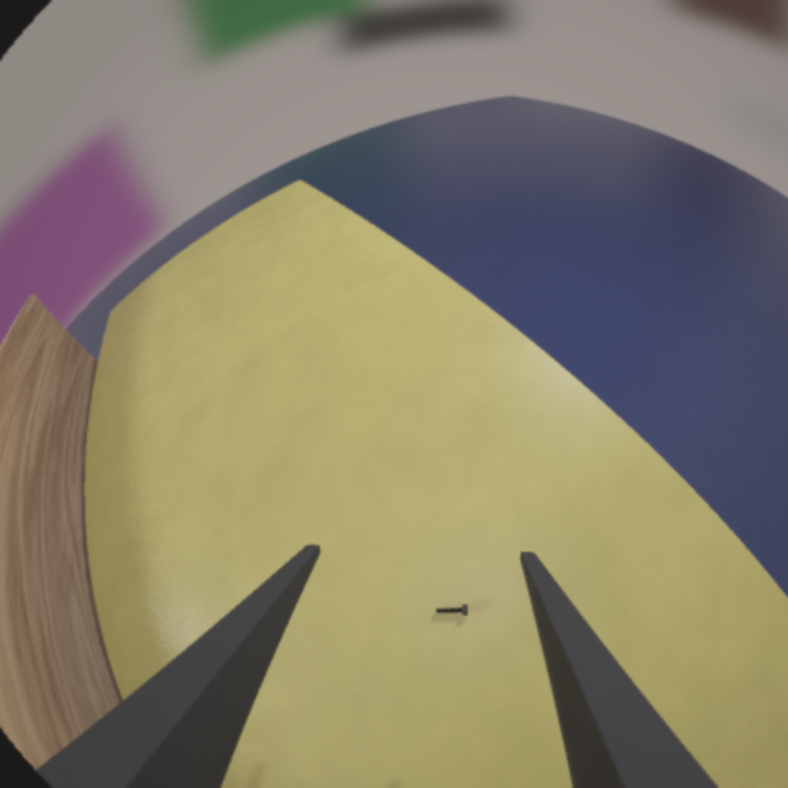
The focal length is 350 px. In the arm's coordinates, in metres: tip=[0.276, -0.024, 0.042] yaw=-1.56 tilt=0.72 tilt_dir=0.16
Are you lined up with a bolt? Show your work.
Bolt: at (453, 609)
Spot straight below the gripper: (451, 572)
Gap right in the image ≈ 0.002 m
Gap up in the image ≈ -0.025 m
Image right, in the arm's axes = (cos(yaw), sin(yaw)) = (cos(-1.56), sin(-1.56)) = (0.011, -1.000)
Image up, in the arm's axes = (-sin(yaw), cos(yaw)) = (1.000, 0.011)
Move = gap right * image right + gap up * image up = 0.002 * (0.011, -1.000) + (-0.025) * (1.000, 0.011) = (-0.025, -0.002) m
New position = tip + move = (0.276, -0.024) + (-0.025, -0.002) = (0.251, -0.026) m
Distance to move = sqrt((-0.025)^2 + (-0.002)^2) = 0.025 m
Lined up (within 0.02 m)? 0.025 >= 0.02, so no
